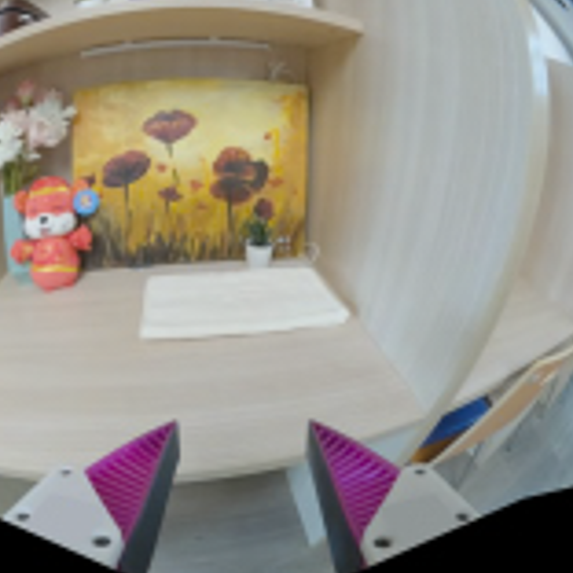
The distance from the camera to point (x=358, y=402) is 0.396m.
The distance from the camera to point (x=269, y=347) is 0.469m.
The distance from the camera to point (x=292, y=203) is 0.681m.
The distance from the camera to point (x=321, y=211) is 0.653m.
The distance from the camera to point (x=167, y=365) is 0.406m.
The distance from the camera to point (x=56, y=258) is 0.489m.
